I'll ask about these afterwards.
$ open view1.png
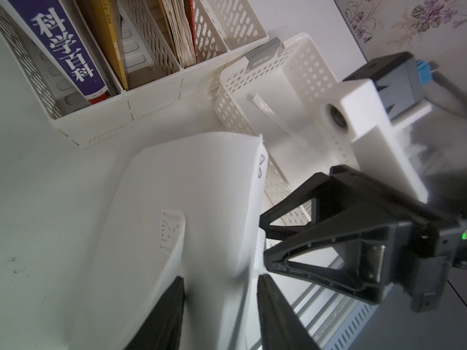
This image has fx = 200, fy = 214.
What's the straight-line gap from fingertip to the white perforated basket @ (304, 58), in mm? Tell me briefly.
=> It's 412 mm.
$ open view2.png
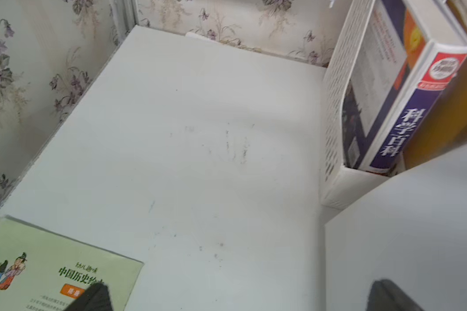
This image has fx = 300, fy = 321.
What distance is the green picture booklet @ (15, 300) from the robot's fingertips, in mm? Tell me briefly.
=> 361 mm in a straight line.
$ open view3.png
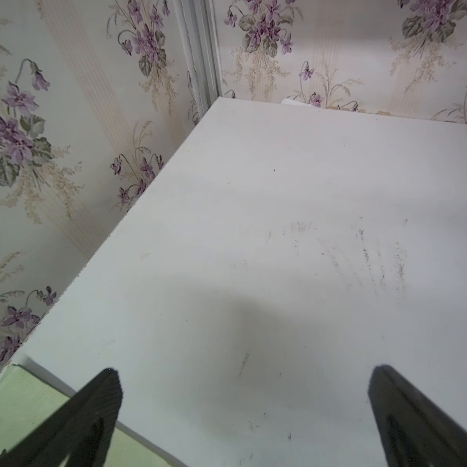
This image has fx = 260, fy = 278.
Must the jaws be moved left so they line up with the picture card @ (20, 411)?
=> yes
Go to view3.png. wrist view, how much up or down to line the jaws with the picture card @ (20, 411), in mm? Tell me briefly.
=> I'd say 109 mm down.
